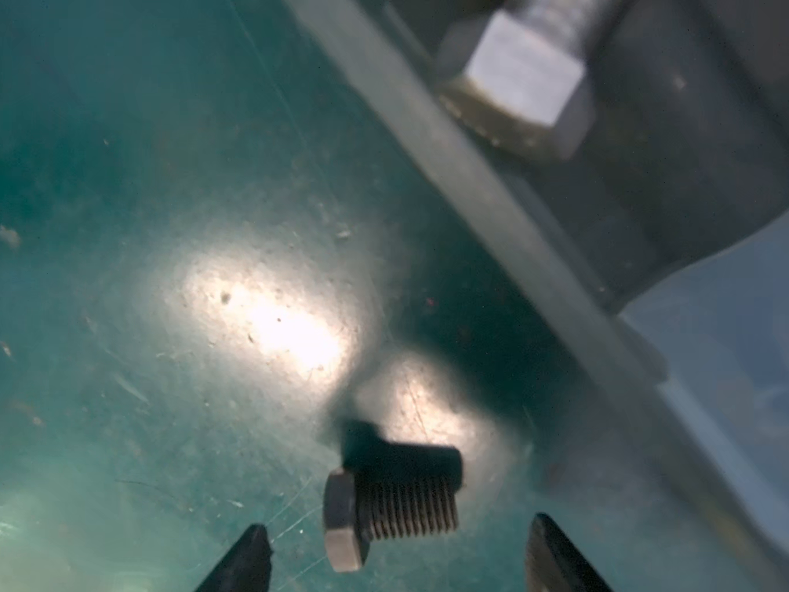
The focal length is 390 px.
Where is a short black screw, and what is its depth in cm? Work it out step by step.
Position in the image: (389, 512)
Edges: (323, 520), (458, 520)
Apparent size = 458 − 323 = 135 px
Physical size ≈ 3.5 cm
Distance from the camera = focal length × physical size / apparent size = 390 × 3.5 / 135 = 10.1 cm
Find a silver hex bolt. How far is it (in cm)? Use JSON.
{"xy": [519, 91], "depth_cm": 5.4}
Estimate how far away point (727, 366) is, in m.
0.079
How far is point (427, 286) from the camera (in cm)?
8.9
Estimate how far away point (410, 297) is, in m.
0.091
